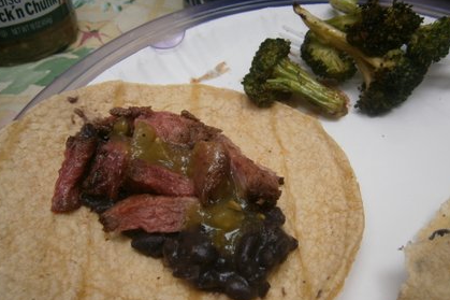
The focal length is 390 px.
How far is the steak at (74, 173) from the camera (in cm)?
14.9
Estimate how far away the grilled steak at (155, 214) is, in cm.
12.8
